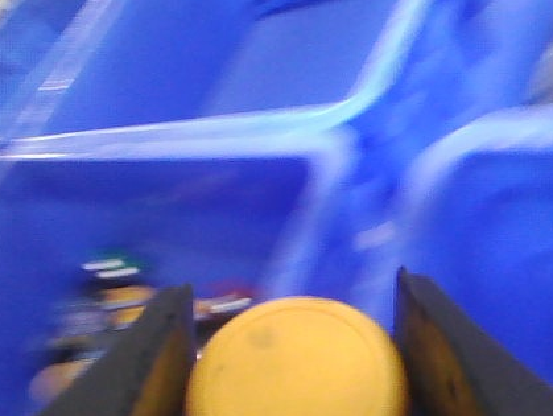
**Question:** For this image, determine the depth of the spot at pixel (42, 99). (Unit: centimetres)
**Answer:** 63.1 cm.

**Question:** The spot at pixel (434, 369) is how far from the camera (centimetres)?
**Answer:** 9.3 cm.

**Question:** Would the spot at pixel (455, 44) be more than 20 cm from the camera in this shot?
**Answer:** Yes.

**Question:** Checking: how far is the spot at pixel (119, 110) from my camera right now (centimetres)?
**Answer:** 67.2 cm.

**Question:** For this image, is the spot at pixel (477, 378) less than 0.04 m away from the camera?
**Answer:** No.

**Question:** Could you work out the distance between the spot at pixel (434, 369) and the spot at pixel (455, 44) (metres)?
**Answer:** 0.296 m.

